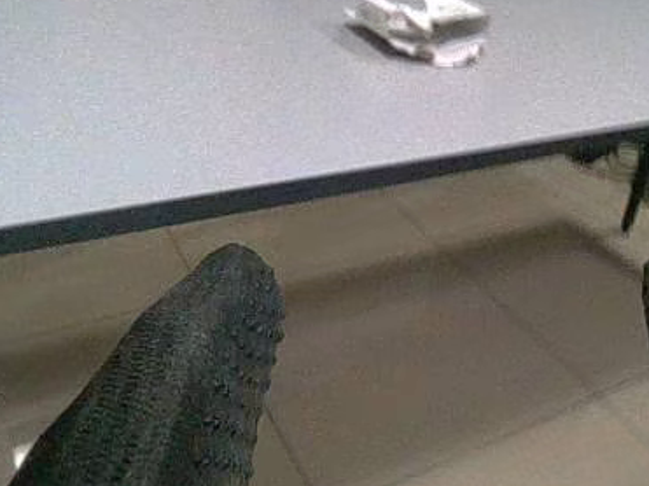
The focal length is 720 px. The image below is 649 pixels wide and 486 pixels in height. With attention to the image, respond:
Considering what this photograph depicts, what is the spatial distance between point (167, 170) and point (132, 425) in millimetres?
347

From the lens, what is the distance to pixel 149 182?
1.285 ft

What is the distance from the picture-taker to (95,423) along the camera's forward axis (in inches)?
2.64

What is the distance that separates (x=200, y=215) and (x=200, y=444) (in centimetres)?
32.9

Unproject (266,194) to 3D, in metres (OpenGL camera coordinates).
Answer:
(-0.031, 0.027, -0.405)

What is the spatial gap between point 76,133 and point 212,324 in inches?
14.94

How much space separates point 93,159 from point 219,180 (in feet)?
0.23

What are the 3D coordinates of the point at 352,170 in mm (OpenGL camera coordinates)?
(17, 43, -422)

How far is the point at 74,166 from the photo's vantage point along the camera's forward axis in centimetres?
39.9

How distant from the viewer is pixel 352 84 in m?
0.52

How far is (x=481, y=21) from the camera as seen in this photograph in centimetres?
57.4

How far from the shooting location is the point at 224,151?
42.3 centimetres

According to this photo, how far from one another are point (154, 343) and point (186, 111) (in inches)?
15.83

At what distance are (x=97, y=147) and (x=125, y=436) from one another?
1.234 ft

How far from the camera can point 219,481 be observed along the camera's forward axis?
3.01 inches

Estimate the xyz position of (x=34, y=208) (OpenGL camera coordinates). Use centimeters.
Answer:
(-14.2, 1.7, -36.8)

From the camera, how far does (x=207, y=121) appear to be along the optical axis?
0.45m

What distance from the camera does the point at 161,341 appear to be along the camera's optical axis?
7.6cm
